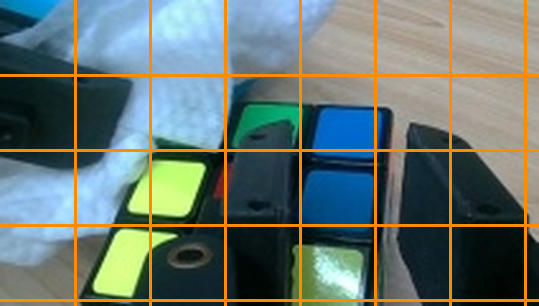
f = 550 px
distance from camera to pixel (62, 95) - 11.1 centimeters
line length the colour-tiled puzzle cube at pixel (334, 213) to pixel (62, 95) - 5.9 centimeters
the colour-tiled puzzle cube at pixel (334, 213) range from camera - 9.2 centimeters
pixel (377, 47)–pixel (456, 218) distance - 16.6 centimeters
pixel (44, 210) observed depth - 12.7 centimeters
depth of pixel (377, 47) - 22.8 centimeters
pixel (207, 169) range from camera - 10.4 centimeters
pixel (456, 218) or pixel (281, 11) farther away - pixel (281, 11)
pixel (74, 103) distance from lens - 11.3 centimeters
